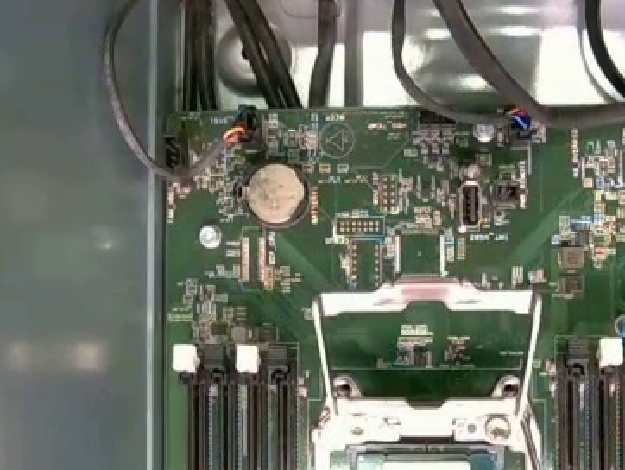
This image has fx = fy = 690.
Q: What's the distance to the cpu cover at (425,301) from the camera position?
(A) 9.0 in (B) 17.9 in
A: A
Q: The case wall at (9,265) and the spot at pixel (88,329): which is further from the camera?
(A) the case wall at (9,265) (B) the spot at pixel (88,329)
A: B
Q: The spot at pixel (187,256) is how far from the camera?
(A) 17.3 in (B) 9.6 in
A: B
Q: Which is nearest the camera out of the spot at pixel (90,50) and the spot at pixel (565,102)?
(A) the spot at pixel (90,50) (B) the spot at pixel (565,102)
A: A
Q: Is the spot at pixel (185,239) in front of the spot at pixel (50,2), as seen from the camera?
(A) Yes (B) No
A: B
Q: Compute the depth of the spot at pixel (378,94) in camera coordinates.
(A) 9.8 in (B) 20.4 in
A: A
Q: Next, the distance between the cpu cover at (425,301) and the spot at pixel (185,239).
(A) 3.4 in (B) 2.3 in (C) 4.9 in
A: A
